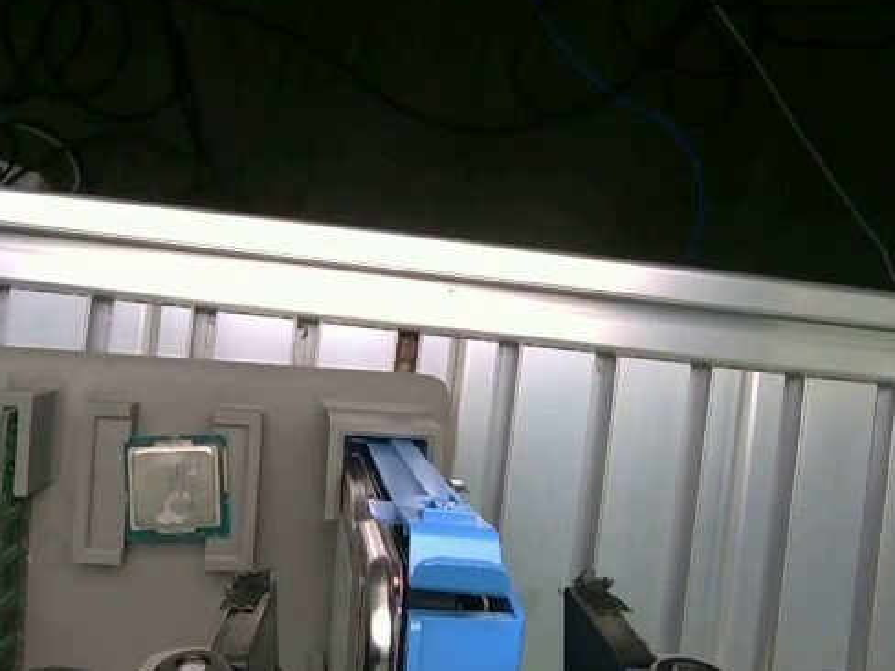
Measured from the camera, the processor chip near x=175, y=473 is twenty-six centimetres away.
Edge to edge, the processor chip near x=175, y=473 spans three centimetres.
